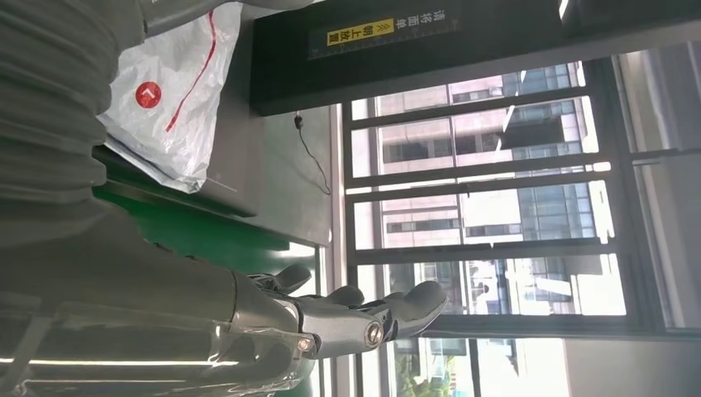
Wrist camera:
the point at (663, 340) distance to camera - 7.2 feet.
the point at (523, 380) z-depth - 8.1 feet.
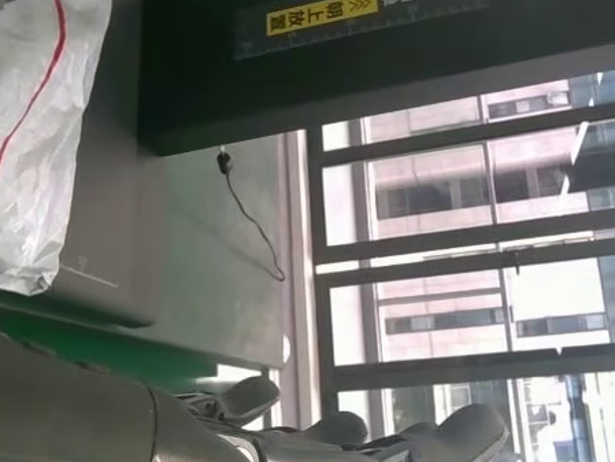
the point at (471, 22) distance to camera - 1.5 feet.
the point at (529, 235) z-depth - 9.2 feet.
